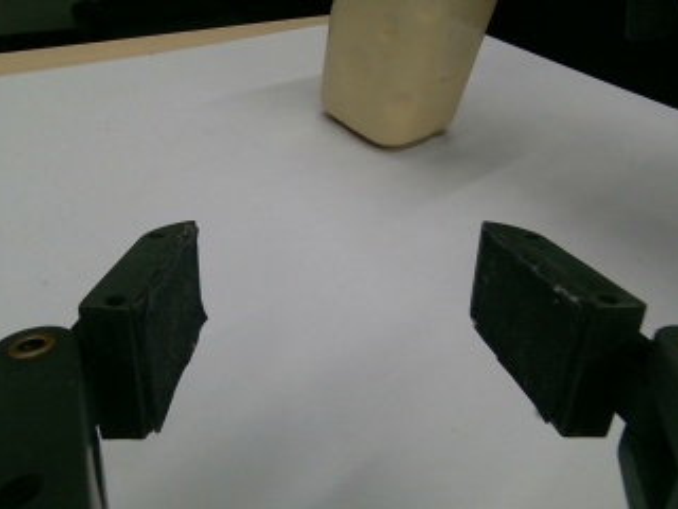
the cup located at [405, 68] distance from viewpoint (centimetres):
27.8
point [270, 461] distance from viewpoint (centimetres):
15.1
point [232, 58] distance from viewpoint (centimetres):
40.4
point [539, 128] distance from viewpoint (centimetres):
38.8
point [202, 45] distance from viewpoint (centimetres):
45.8
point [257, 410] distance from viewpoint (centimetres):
16.4
